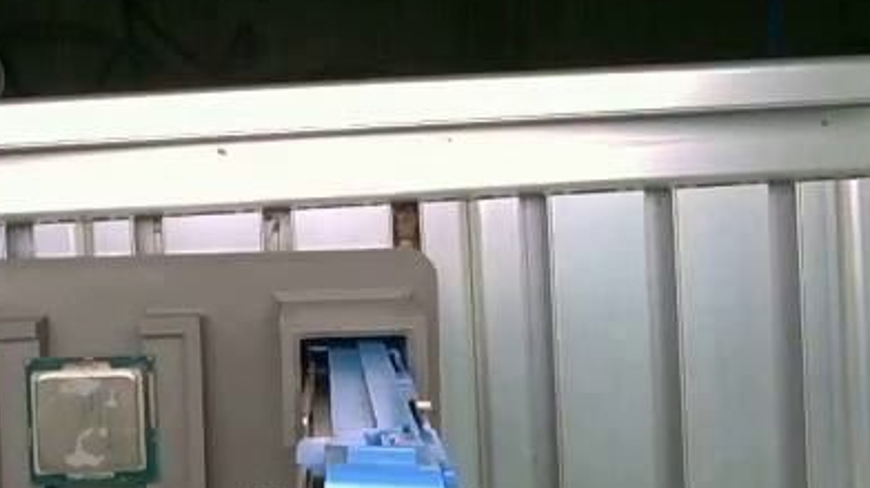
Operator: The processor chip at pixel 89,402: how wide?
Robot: Roughly 35mm.
